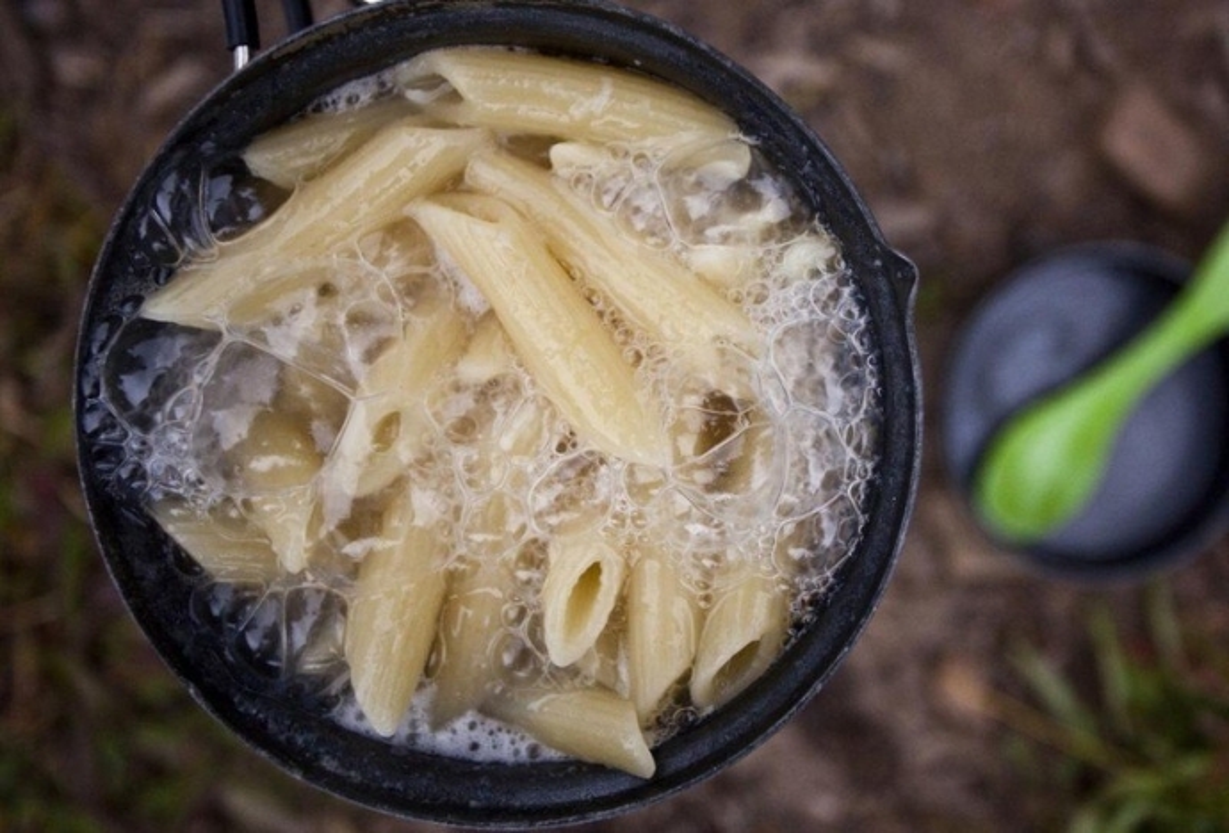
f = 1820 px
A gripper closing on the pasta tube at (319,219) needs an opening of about 1 centimetre.
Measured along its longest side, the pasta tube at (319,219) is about 6 centimetres.
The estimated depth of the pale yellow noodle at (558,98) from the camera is 28 centimetres.
